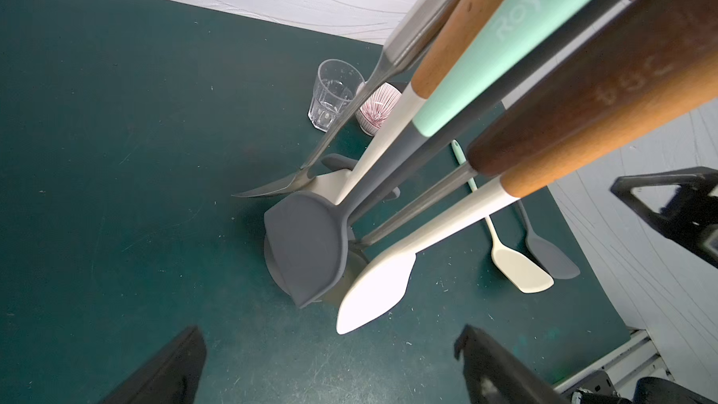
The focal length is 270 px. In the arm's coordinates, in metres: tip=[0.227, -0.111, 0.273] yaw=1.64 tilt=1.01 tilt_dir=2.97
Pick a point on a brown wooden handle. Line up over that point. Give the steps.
Brown wooden handle: pixel (640, 50)
Spot straight below the gripper: (255, 345)
Gap right in the image ~ 0.048 m
Gap up in the image ~ 0.058 m
Image right, in the arm's axes = (cos(yaw), sin(yaw)) = (cos(1.64), sin(1.64)) = (-0.069, 0.998)
Image up, in the arm's axes = (-sin(yaw), cos(yaw)) = (-0.998, -0.069)
Move = gap right * image right + gap up * image up = 0.048 * (-0.069, 0.998) + 0.058 * (-0.998, -0.069) = (-0.061, 0.044) m
Goal = tip + move = (0.227, -0.111) + (-0.061, 0.044) = (0.166, -0.067) m
Distance to move = sqrt((-0.061)**2 + 0.044**2) = 0.075 m
Lined up already (within 0.02 m)? 0.075 >= 0.02, so no
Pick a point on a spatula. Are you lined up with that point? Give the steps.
Spatula: pixel (381, 288)
Spot straight below the gripper: (255, 345)
Gap right in the image ~ 0.092 m
Gap up in the image ~ 0.043 m
Image right, in the arm's axes = (cos(yaw), sin(yaw)) = (cos(1.64), sin(1.64)) = (-0.069, 0.998)
Image up, in the arm's axes = (-sin(yaw), cos(yaw)) = (-0.998, -0.069)
Move = gap right * image right + gap up * image up = 0.092 * (-0.069, 0.998) + 0.043 * (-0.998, -0.069) = (-0.049, 0.089) m
Goal = tip + move = (0.227, -0.111) + (-0.049, 0.089) = (0.178, -0.022) m
Distance to move = sqrt((-0.049)**2 + 0.089**2) = 0.102 m
Lined up (within 0.02 m)? 0.102 >= 0.02, so no
